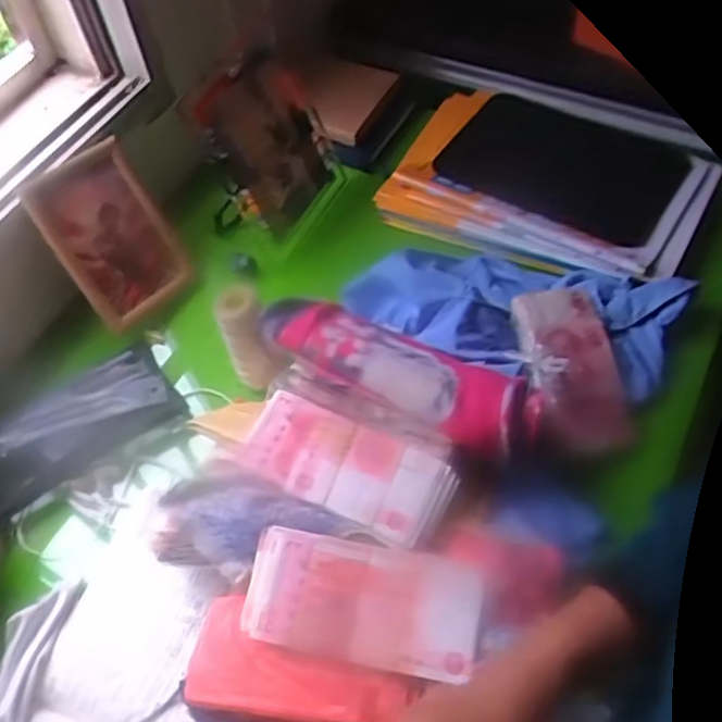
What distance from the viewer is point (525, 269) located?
89.1 centimetres

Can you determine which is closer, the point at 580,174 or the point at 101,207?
the point at 101,207

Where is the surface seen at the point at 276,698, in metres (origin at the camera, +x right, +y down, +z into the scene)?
(-0.062, 0.248, 0.539)

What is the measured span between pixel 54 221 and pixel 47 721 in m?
0.50

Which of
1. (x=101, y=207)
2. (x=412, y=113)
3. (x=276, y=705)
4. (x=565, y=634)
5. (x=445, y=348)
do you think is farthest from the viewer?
(x=412, y=113)

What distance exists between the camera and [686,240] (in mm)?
945

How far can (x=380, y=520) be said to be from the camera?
0.61 m

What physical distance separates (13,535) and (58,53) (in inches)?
26.48

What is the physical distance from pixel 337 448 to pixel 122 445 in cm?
26.0

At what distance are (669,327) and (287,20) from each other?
0.82 metres

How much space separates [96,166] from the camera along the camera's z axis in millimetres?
833

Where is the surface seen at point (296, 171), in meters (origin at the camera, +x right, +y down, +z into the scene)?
(-0.082, -0.241, 0.931)

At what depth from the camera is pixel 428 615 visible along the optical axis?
0.56 m

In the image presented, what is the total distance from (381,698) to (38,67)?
0.91 m

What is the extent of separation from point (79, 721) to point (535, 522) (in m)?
0.42

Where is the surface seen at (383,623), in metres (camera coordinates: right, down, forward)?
(0.017, 0.202, 0.563)

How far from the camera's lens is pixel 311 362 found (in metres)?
0.68

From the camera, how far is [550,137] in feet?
3.63

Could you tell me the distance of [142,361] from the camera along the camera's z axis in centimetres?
82.7

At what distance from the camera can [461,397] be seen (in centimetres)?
63.5

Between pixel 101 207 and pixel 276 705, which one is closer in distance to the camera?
pixel 276 705

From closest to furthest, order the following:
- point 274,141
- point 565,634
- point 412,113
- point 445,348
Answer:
1. point 565,634
2. point 445,348
3. point 274,141
4. point 412,113

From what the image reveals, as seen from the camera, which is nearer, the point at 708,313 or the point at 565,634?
the point at 565,634
